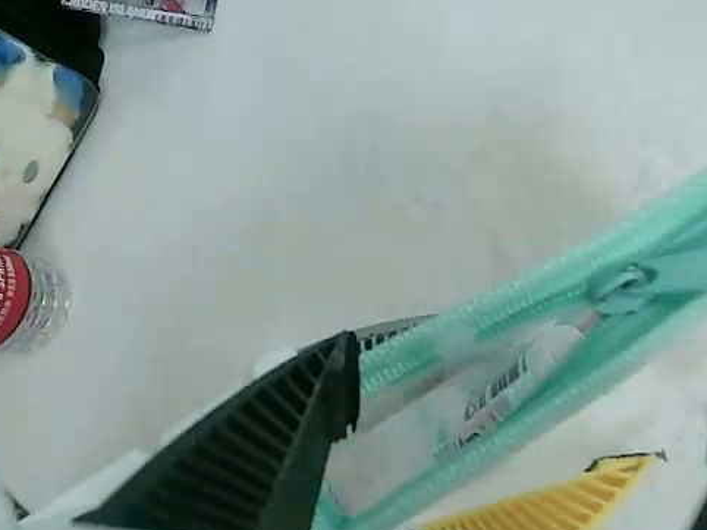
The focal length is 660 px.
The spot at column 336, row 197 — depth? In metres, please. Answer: 0.398 m
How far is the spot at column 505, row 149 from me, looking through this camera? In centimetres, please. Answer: 36.4 cm
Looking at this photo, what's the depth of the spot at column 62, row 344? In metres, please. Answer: 0.452 m
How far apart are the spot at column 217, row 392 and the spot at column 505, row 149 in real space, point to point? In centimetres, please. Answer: 21.8 cm
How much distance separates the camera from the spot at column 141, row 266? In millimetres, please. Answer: 442 mm
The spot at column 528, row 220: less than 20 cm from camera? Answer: No
